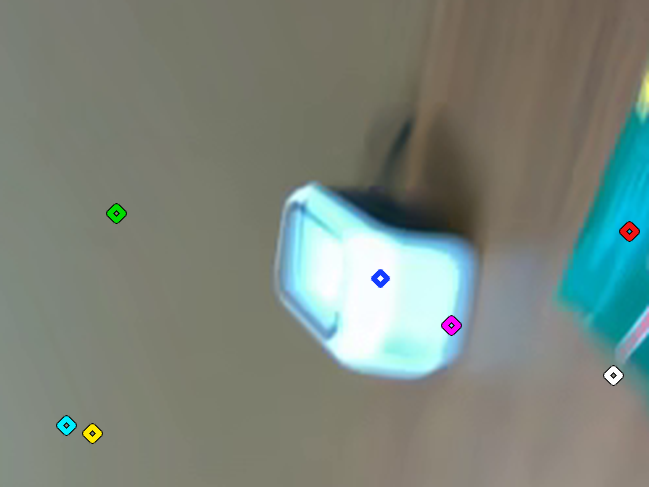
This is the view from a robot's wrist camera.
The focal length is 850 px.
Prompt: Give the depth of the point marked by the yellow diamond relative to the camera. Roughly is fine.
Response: 29 inches

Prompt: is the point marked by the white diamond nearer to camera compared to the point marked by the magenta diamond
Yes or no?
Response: yes

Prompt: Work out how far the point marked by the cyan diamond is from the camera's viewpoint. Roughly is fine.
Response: 28 inches

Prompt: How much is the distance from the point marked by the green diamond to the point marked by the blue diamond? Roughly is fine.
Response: 9 inches

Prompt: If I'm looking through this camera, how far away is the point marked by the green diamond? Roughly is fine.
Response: 25 inches

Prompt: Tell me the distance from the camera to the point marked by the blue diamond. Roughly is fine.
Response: 20 inches

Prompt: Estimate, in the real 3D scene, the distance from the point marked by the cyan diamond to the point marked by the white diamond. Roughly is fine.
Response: 19 inches

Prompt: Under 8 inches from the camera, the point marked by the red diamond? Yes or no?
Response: no

